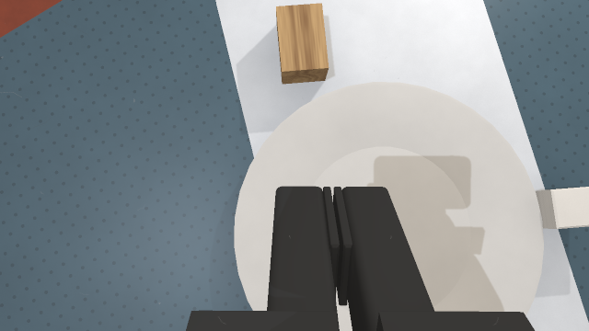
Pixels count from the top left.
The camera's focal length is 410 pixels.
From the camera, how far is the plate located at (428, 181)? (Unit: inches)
14 inches

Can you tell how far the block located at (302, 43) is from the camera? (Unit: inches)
13 inches

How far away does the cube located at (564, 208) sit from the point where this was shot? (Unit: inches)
13 inches

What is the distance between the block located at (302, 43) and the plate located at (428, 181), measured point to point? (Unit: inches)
6 inches

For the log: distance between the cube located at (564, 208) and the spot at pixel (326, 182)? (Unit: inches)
7 inches

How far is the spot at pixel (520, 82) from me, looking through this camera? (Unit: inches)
15 inches

